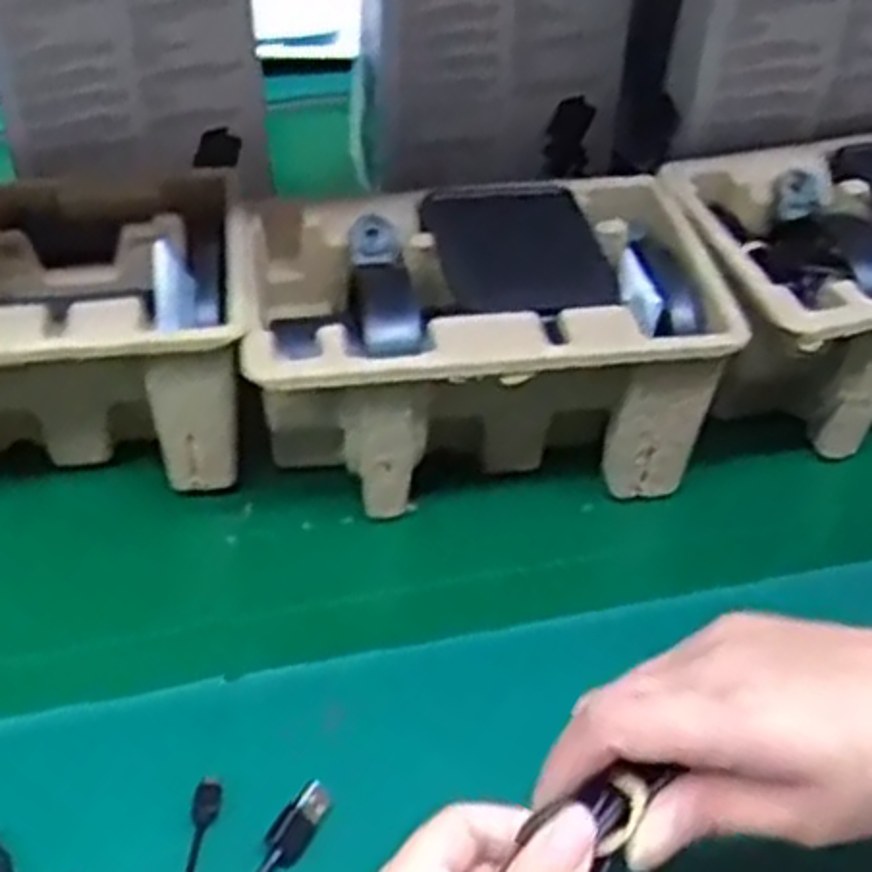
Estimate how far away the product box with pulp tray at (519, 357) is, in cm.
61.9
